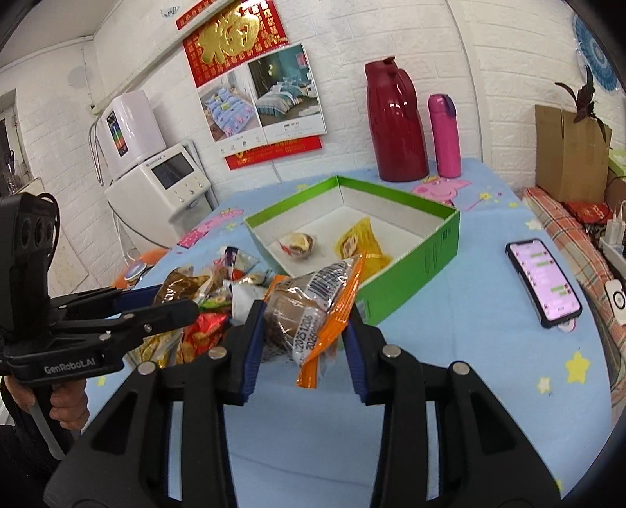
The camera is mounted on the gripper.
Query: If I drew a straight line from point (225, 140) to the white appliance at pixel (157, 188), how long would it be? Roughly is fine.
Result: 11in.
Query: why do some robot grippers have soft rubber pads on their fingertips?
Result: the pads add grip and help keep delicate things from getting damaged.
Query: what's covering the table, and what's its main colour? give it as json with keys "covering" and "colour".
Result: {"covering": "tablecloth", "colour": "light blue"}
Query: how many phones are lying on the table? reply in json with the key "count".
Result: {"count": 1}
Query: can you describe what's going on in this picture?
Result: a black gripper is holding a clear snack packet with orange edges over a table, with a pile of other wrapped snacks and an open green and white box nearby. a second gripper device is held by a hand on the left. behind them are a dark red jug, a pink bottle, some white appliances and a calendar on a white brick wall.
